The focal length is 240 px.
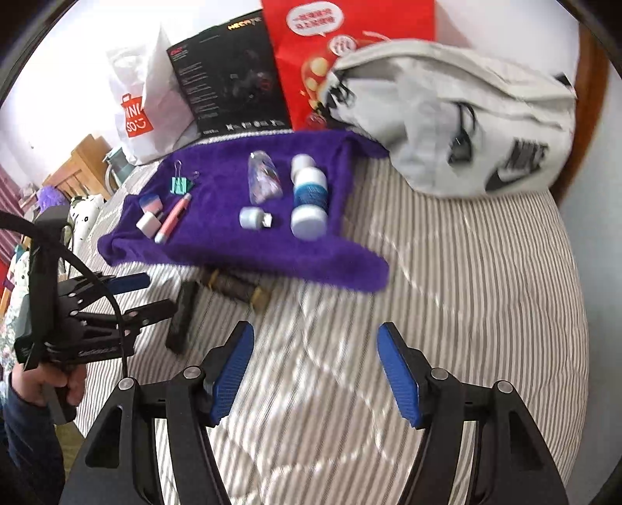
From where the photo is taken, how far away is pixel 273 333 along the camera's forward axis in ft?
0.669

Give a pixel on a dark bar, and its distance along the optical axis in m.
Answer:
(235,288), 0.222 m

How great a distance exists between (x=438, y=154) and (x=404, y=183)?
0.079 m

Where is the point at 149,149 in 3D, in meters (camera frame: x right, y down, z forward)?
(-0.367, -0.253, 0.386)

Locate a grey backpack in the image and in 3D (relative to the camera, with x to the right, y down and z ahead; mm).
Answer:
(467,121), at (142, -135, 162)

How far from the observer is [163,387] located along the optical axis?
66 millimetres

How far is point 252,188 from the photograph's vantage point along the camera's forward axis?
0.908 feet

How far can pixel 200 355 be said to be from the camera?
200mm

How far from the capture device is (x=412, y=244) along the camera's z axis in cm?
23.0

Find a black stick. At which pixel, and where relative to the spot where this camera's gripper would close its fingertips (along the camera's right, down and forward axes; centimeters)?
[183, 317], offset (-13.6, 1.7, 8.3)

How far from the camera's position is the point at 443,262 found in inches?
8.49

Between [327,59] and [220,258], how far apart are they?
293 millimetres

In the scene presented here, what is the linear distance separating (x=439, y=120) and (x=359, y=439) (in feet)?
0.933

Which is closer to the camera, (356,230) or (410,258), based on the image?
(410,258)

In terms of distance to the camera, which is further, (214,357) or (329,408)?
(329,408)

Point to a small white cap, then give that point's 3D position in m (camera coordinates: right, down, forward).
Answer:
[253, 218], at (-0.066, -0.049, 0.243)

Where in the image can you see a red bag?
(342, 51)

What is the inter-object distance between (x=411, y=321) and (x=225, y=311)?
174 mm

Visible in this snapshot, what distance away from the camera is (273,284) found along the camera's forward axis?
229 mm

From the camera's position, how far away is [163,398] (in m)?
0.061

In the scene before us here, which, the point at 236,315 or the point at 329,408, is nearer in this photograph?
the point at 329,408

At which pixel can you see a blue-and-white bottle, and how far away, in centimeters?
(309, 198), 22.6 centimeters

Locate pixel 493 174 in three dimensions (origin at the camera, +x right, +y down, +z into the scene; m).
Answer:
(0.197, -0.100, 0.198)
